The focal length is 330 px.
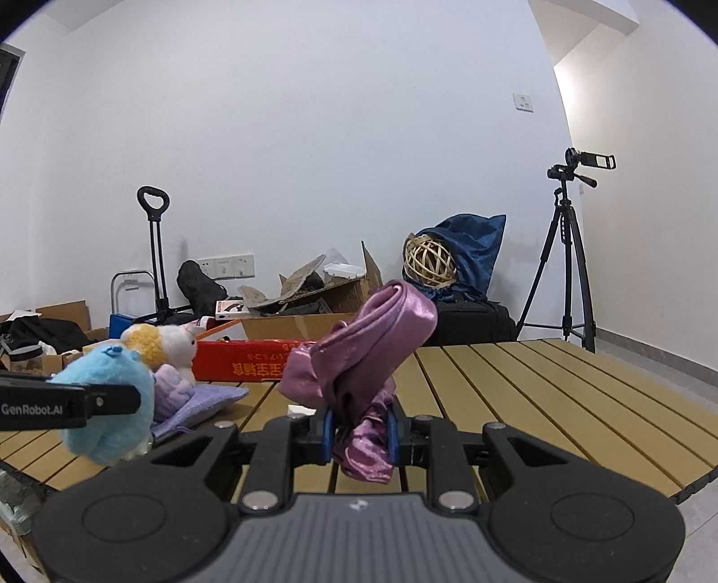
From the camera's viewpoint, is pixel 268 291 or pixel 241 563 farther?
pixel 268 291

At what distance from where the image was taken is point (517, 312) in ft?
4.270

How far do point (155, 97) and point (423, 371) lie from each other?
175.2 centimetres

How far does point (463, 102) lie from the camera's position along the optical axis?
3.765ft

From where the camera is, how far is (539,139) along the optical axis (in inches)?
45.76

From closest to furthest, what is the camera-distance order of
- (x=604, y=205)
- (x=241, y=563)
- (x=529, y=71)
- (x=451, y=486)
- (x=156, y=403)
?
(x=241, y=563), (x=451, y=486), (x=156, y=403), (x=529, y=71), (x=604, y=205)

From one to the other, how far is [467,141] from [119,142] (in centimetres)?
168.2

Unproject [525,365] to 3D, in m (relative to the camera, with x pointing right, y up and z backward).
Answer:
(0.288, -0.073, -0.533)

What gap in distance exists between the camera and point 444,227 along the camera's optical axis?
1.124 meters

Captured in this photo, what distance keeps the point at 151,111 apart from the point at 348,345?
1804mm

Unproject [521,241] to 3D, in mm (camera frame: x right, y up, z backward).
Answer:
(670, 346, -1249)

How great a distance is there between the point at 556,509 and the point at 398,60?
1.602 metres

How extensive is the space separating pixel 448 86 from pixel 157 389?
1.492 meters

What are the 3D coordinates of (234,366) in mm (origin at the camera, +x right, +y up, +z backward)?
(-210, -70, -522)

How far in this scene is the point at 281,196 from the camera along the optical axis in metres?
1.239

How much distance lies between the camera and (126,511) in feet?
0.141

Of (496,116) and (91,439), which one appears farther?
(496,116)

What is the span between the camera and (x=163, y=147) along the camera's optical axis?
47.03 inches

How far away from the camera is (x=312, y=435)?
9.7 centimetres

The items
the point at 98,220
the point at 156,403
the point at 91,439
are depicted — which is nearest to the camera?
the point at 91,439

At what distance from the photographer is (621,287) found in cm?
182.9

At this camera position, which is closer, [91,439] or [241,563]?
[241,563]

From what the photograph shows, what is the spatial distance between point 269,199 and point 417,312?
1289mm
